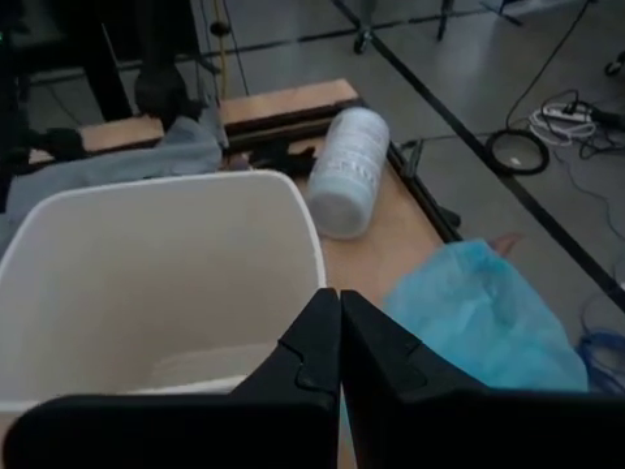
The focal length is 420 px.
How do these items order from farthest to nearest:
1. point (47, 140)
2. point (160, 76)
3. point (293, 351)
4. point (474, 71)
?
point (474, 71), point (160, 76), point (47, 140), point (293, 351)

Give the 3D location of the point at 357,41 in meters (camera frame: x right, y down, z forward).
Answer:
(0.280, -1.219, 2.685)

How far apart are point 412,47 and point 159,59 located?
2446 mm

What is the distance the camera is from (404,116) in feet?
7.408

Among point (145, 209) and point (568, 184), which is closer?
point (145, 209)

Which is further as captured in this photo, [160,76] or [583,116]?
[583,116]

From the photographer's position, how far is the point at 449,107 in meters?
2.307

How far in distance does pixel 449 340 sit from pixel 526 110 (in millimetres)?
2276

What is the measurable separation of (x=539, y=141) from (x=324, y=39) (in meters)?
1.513

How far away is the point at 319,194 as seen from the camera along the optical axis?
612mm

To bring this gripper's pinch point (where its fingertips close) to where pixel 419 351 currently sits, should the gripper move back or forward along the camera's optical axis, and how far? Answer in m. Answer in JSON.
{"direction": "back", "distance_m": 0.037}

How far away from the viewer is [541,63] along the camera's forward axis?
2.602 meters

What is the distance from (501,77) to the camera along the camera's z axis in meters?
2.509

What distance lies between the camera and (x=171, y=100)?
686 millimetres

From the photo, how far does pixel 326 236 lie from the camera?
0.680m

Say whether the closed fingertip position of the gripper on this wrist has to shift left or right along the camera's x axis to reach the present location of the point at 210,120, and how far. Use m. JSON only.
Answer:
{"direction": "left", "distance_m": 0.197}

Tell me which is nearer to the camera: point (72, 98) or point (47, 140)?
point (47, 140)

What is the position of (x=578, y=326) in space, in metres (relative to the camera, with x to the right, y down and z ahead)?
(0.904, 0.313, 1.473)

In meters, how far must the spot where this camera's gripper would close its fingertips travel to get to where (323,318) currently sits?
0.024

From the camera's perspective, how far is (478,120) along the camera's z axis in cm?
223.4

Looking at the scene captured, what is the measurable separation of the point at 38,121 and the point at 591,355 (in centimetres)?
268.4

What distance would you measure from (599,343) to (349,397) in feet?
5.405

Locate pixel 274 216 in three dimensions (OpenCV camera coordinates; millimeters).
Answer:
(-32, -15, 354)

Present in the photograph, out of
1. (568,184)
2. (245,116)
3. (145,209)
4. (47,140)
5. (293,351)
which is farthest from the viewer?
(568,184)

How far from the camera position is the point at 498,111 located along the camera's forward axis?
2285mm

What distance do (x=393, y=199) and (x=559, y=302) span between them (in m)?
1.123

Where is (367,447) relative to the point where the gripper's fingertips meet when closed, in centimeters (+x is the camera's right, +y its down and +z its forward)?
(0.5, 1.9, -3.4)
